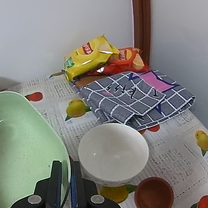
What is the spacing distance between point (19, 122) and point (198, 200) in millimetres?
326

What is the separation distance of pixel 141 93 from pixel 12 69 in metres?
0.438

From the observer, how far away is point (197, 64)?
19.75 inches

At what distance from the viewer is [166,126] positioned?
1.305 feet

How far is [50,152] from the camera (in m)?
0.127

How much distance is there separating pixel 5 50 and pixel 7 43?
25mm

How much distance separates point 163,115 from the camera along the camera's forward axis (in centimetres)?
40.3

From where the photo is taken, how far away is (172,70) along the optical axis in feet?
2.068

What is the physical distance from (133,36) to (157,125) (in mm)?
460

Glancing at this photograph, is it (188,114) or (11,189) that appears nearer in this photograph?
(11,189)

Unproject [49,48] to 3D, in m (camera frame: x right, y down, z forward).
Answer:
(-0.187, -0.205, 0.568)

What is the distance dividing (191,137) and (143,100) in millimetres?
151

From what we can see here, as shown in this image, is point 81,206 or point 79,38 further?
point 79,38

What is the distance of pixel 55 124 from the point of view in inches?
15.99

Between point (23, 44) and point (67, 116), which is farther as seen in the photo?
point (23, 44)

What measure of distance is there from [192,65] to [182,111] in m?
0.210

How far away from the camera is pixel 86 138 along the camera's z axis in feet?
0.993

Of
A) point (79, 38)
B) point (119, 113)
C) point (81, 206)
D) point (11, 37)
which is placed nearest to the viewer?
point (81, 206)

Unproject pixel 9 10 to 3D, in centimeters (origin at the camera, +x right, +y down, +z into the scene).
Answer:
(-27.9, -31.7, 43.0)

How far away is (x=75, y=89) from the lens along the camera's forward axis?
1.696ft

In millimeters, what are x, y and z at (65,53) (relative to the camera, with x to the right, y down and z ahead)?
(-136, -191, 608)

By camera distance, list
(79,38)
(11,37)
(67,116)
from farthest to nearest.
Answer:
(79,38)
(11,37)
(67,116)

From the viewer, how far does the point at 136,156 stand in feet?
0.978
